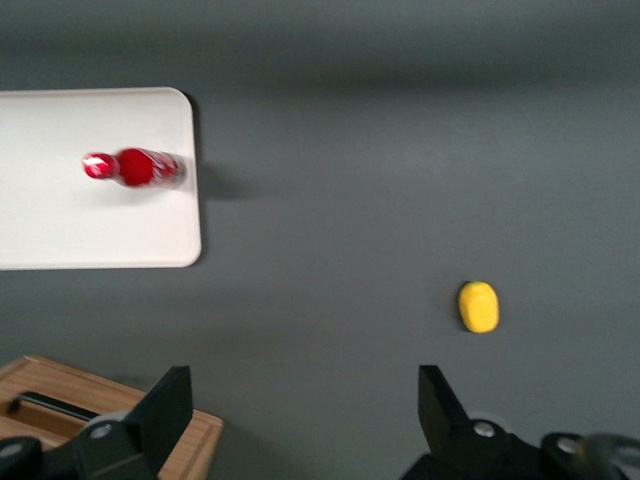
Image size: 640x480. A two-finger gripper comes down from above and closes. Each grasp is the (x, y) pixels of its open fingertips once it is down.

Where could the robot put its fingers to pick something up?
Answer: [[459, 326], [492, 282]]

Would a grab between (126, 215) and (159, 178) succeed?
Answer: No

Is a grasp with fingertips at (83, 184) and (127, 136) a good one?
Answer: Yes

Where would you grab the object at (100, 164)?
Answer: [[121, 145], [121, 189]]

